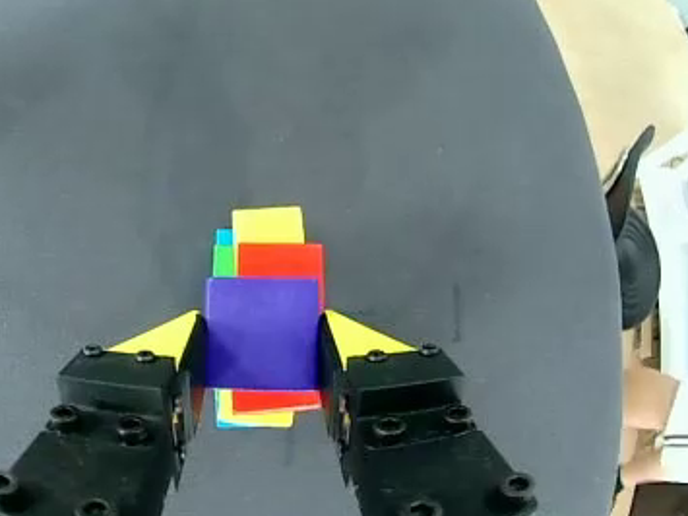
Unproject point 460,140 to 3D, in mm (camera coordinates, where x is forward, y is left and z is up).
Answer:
(312, -96, 90)

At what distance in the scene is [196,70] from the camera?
0.896ft

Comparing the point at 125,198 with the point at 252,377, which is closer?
the point at 252,377

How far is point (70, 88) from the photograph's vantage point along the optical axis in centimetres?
24.6

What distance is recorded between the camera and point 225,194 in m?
0.261

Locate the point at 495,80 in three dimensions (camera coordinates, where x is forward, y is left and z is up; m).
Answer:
(0.336, -0.145, 0.154)

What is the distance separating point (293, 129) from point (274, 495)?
0.831ft

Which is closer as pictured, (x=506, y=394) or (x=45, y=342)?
(x=45, y=342)

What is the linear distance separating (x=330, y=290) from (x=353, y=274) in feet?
0.062

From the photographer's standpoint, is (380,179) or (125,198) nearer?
(125,198)

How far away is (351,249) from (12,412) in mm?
262

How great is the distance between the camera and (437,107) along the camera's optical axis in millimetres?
313

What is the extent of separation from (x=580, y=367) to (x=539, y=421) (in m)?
0.058

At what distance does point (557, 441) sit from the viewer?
281mm

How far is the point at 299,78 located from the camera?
291mm

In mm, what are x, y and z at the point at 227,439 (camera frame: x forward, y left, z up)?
(232, 66, -116)

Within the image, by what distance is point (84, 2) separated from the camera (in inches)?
10.25

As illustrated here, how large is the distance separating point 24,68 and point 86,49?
6.1 centimetres

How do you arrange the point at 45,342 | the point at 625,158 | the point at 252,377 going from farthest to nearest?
the point at 625,158 → the point at 45,342 → the point at 252,377

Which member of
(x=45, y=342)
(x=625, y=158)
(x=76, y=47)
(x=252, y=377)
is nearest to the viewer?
(x=252, y=377)

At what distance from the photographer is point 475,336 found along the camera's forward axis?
28.2 cm

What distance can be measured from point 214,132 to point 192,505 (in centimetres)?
25.7

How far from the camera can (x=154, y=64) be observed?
0.873 feet
